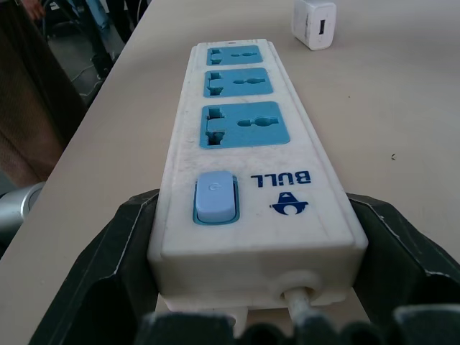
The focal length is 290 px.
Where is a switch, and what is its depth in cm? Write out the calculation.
Location: (214, 200)
Edges: (196, 198), (234, 195)
Span in pixels = sqrt((234 - 196)**2 + (198 - 195)**2) = 38 px
True span ~ 1.0 cm
Depth = focal length * true span / span in pixels = 290 * 1.0 / 38 = 7.6 cm
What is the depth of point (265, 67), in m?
0.156
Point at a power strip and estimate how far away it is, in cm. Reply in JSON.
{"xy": [256, 221], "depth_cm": 7.3}
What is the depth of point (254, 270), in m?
0.071
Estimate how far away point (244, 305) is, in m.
0.079
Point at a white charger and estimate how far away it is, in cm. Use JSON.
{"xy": [313, 18], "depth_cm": 23.3}
